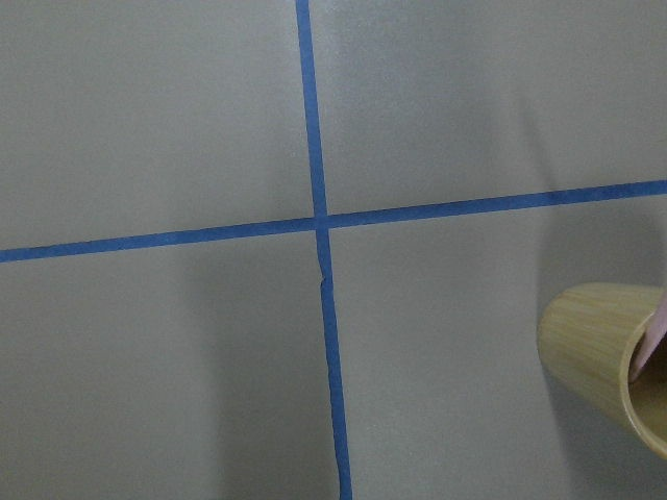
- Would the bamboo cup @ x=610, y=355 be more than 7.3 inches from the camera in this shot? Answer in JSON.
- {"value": true}
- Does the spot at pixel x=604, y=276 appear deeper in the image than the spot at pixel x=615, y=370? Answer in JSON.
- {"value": true}
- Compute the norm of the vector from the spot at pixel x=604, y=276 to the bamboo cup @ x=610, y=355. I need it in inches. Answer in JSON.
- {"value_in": 5.0}
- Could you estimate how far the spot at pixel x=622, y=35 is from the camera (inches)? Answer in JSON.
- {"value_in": 13.6}
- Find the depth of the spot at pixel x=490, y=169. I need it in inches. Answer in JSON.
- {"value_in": 14.0}
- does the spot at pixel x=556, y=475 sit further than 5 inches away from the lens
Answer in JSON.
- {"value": true}
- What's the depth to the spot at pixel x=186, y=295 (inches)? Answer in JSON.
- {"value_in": 14.9}
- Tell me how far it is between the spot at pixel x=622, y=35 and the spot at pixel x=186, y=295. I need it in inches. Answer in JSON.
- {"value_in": 14.9}
